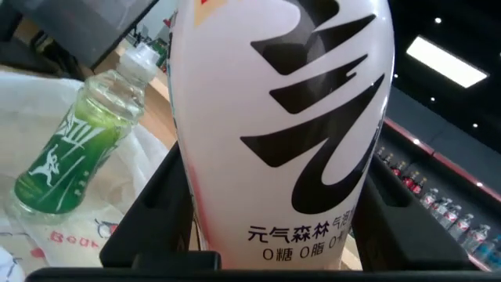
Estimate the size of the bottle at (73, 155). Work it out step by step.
True size ≈ 23.4 cm
Edge pixels: (29, 219), (149, 47)
Apparent size = √((149 - 29)² + (219 - 47)²) = 210 px
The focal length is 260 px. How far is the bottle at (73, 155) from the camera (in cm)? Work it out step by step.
Depth = focal length · true size / apparent size = 260 · 23.4 / 210 = 29.0 cm
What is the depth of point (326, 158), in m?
0.07
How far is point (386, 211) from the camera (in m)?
0.08
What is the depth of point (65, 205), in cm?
29.8
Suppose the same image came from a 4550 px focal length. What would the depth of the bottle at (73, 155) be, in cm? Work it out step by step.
Depth = focal length · true size / apparent size = 4550 · 23.4 / 210 = 507.0 cm
